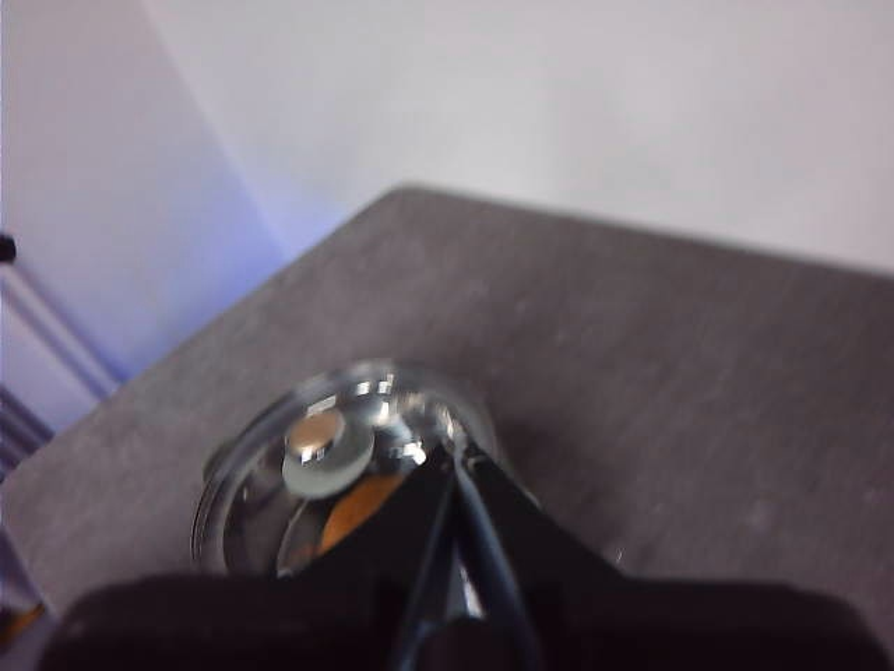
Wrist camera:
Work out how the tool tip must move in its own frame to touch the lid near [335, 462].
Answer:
8.4 cm left / 16.8 cm down / 25.8 cm forward
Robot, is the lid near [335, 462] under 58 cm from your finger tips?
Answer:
yes
